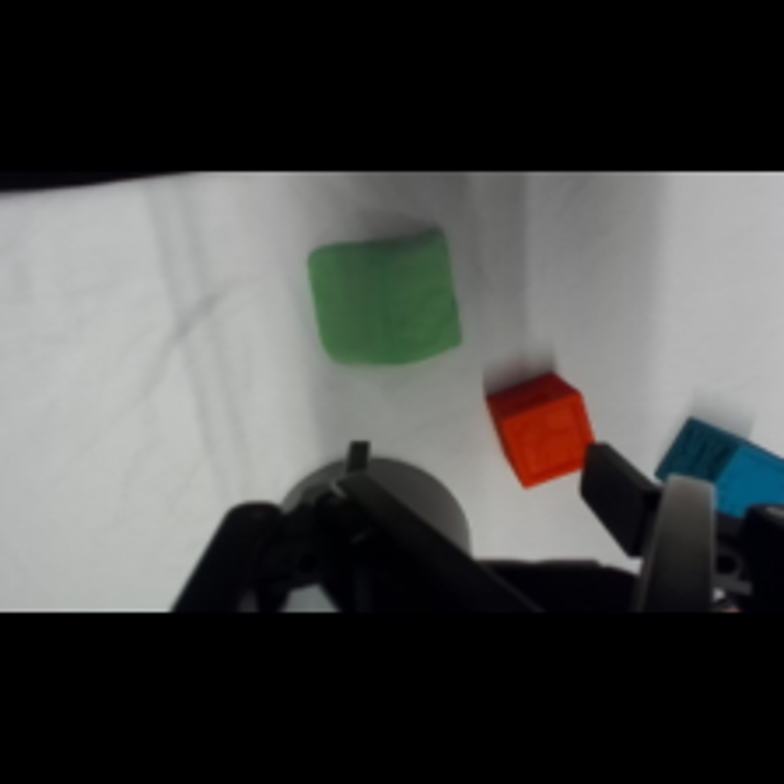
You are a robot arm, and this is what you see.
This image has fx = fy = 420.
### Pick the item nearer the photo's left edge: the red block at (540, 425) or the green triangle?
the green triangle

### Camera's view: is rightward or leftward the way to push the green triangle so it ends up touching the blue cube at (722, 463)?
rightward

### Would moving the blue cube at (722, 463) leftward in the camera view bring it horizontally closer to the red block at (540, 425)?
yes

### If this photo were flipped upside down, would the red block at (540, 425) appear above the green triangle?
yes

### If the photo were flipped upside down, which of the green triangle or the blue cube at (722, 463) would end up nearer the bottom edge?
the green triangle

